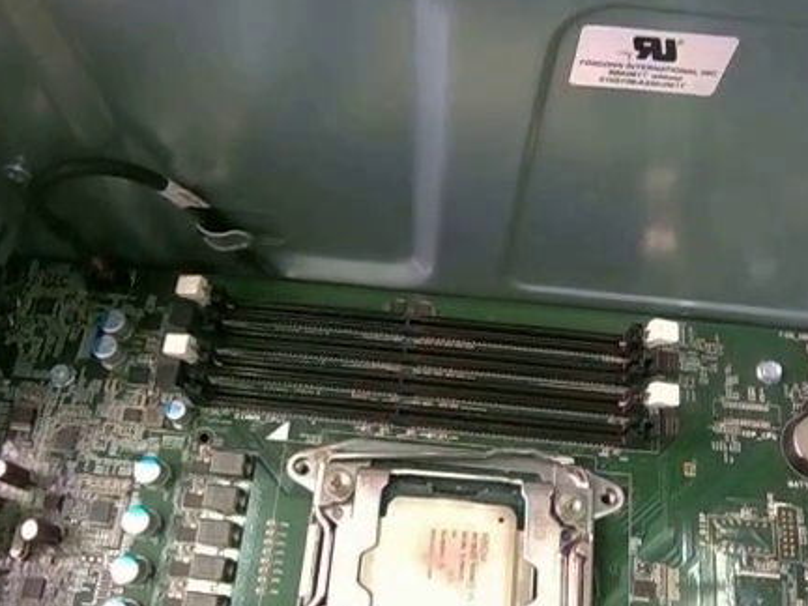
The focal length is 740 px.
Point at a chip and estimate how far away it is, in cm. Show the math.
Position in the image: (446, 558)
Edges: (363, 573), (515, 573)
Apparent size = 515 - 363 = 152 px
Real size ≈ 4.3 cm
Distance = focal length · real size / apparent size = 740 · 4.3 / 152 = 20.9 cm
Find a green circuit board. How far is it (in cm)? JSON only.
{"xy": [745, 567], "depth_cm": 21.9}
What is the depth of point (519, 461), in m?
0.226
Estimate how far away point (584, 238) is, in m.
0.212
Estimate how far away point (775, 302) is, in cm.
23.6
